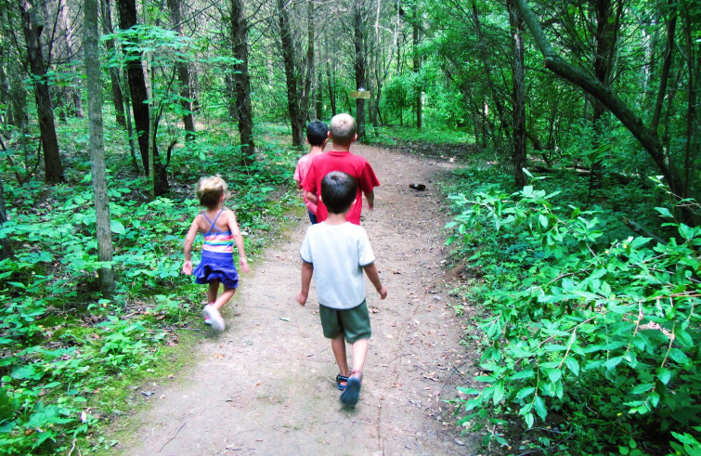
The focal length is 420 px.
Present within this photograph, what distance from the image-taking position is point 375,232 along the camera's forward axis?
8049 millimetres

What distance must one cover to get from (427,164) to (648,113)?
927 centimetres

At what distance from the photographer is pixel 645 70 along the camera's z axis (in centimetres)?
731

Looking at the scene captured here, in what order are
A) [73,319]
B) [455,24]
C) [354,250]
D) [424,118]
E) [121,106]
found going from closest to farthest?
1. [354,250]
2. [73,319]
3. [455,24]
4. [121,106]
5. [424,118]

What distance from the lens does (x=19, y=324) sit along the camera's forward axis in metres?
3.49

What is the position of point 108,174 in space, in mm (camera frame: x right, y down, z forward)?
(-6112, -1358, 10623)

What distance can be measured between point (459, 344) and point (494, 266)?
166 centimetres

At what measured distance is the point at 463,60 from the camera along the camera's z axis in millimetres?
10855

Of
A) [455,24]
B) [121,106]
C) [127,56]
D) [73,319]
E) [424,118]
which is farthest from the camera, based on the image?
[424,118]

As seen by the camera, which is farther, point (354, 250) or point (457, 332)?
point (457, 332)

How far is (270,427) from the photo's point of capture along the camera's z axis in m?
3.02

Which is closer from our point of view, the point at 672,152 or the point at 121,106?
the point at 672,152

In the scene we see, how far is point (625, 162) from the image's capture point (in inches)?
217

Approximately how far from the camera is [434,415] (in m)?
3.30

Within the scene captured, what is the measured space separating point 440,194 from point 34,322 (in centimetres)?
866

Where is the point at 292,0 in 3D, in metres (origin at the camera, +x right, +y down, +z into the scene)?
(-1.55, -6.12, 11.23)

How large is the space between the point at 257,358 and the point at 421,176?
989 cm

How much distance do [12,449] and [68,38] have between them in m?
24.5

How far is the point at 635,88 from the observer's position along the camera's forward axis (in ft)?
23.3

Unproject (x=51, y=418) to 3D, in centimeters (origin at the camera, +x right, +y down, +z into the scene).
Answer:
(-189, 121, 268)

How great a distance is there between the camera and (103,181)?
4.25 meters

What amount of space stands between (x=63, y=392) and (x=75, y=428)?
42 cm

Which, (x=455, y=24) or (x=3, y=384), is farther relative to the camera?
(x=455, y=24)
